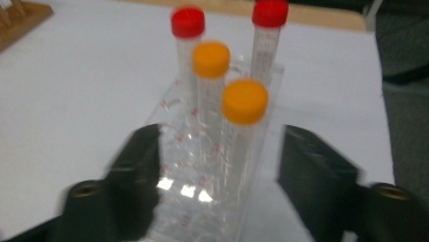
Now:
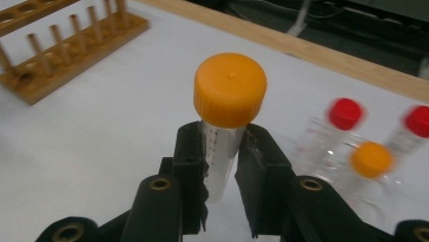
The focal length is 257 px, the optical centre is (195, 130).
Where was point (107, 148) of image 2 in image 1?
[3, 138]
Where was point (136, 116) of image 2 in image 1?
[36, 100]
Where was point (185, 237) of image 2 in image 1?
hidden
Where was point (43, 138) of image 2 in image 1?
out of view
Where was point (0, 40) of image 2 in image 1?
out of view
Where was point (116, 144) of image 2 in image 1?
[12, 132]
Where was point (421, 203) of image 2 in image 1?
[332, 120]
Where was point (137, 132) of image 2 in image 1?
[36, 116]
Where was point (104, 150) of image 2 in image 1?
out of view
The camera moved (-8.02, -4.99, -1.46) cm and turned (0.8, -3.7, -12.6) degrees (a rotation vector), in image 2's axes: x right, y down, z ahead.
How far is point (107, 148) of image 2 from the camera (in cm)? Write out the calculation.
In image 1: (3, 138)
Lens distortion: small
Corrected for the turn = (3, 138) rotated by (-0.8, 3.7, 12.6) degrees = (30, 103)
Parallax in x = 30 - 107 = -77 px
Pixels from centre = 30 - 195 = -165 px
Depth = (focal length * move right - pixels from centre * move ahead) / parallax = (257 * (-8.02) - (-165) * (-1.46)) / (-77) = (-2061.14 - 240.9) / (-77) = -2302.04 / (-77) = 29.9 cm
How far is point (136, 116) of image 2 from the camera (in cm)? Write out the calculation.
In image 1: (36, 100)
Lens distortion: small
Corrected for the turn = (36, 100) rotated by (-0.8, 3.7, 12.6) degrees = (68, 74)
Parallax in x = 68 - 136 = -68 px
Pixels from centre = 68 - 195 = -127 px
Depth = (focal length * move right - pixels from centre * move ahead) / parallax = (257 * (-8.02) - (-127) * (-1.46)) / (-68) = (-2061.14 - 185.42) / (-68) = -2246.56 / (-68) = 33.0 cm
